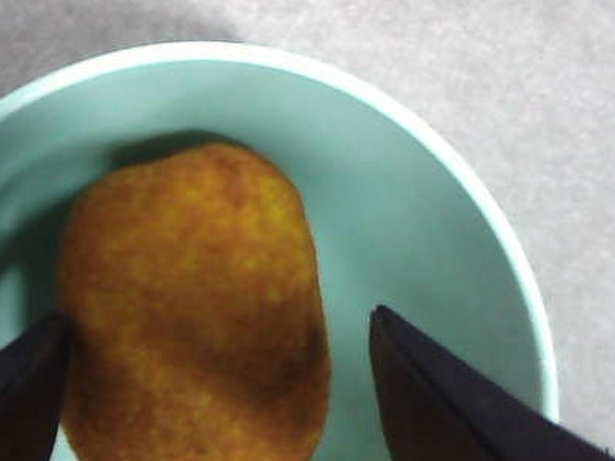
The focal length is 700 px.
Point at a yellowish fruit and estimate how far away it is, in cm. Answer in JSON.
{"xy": [191, 321], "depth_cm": 11.8}
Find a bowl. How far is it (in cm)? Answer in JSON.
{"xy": [455, 238], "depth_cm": 13.2}
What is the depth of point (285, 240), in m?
0.128
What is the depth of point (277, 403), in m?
0.122
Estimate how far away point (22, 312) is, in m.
0.157
